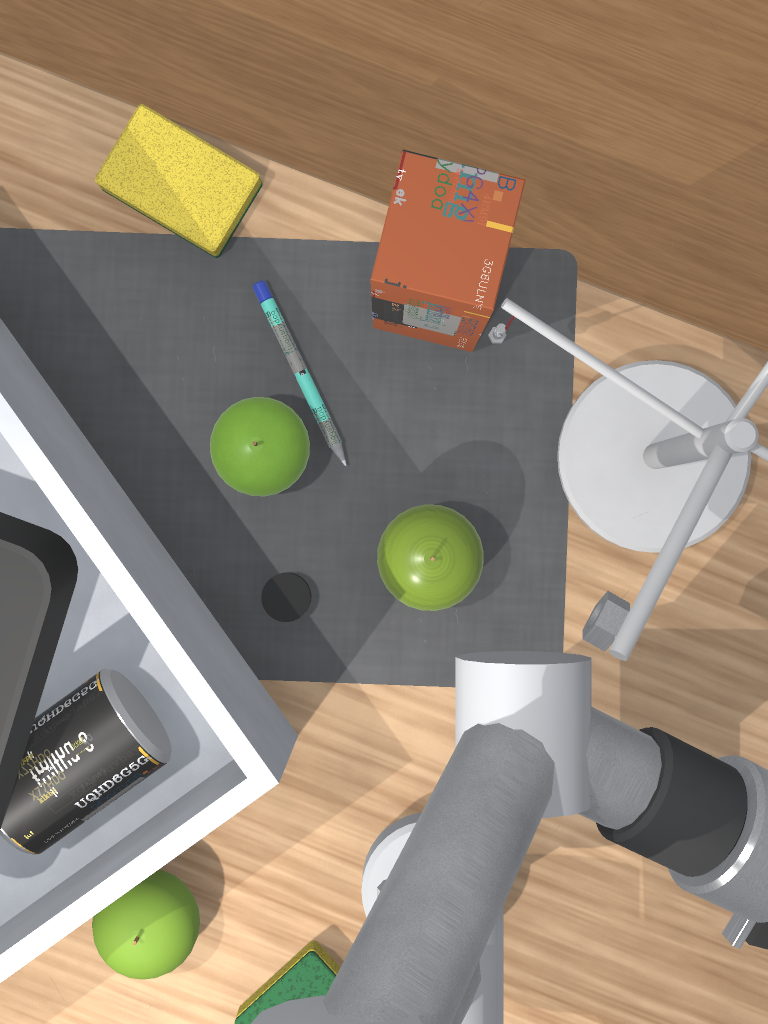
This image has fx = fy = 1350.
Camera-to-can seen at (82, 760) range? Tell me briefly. It's 0.845 m away.
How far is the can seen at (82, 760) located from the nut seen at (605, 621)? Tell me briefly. Around 0.350 m, point to point.
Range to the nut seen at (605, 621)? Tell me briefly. Somewhere near 0.700 m.
